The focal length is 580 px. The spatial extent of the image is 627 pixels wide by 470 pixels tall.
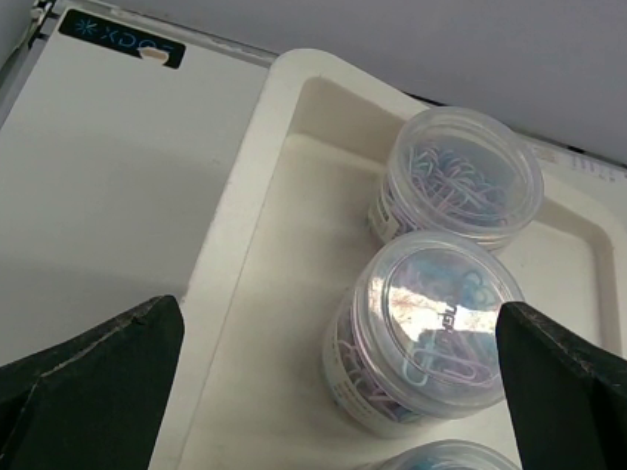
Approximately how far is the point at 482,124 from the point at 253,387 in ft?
0.44

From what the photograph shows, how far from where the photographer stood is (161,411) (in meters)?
0.14

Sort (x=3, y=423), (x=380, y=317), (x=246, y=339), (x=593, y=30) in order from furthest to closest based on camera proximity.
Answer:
(x=593, y=30) > (x=246, y=339) > (x=380, y=317) > (x=3, y=423)

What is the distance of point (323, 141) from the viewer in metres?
0.26

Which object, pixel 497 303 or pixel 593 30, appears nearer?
pixel 497 303

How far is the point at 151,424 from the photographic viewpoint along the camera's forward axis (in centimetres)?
13.4

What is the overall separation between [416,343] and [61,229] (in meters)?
0.37

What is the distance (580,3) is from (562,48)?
52 mm

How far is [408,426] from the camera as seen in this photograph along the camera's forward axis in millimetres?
190

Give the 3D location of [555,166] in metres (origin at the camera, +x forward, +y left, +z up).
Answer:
(0.662, -0.284, 0.081)

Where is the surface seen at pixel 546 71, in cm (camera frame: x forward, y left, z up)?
(60.3, -24.9, 17.4)

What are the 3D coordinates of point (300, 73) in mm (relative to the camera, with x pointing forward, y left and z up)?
(232, 4, 64)

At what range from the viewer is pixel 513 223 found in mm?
213

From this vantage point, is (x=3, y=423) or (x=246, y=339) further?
(x=246, y=339)

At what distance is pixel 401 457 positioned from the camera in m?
0.16

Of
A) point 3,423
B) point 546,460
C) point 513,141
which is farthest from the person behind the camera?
point 513,141

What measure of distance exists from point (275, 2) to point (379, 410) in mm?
492

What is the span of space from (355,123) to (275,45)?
0.41 m

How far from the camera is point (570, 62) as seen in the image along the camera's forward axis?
1.932 feet

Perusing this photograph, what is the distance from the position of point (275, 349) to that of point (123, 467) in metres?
0.09

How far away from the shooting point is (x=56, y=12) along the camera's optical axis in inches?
22.58

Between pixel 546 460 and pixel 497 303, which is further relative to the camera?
pixel 497 303

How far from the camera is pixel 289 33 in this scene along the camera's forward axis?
60.9cm
